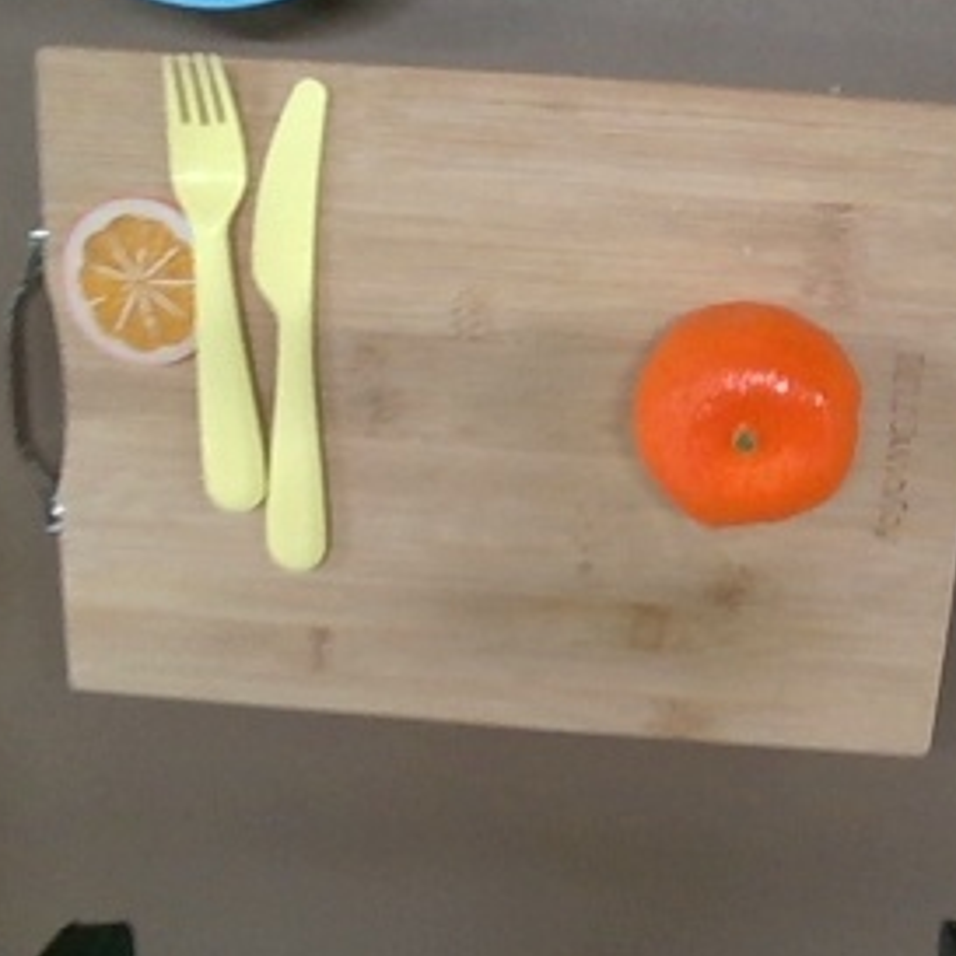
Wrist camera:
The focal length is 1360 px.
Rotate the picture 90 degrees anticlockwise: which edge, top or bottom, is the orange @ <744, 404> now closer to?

top

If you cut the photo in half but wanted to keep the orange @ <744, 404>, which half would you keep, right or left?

right

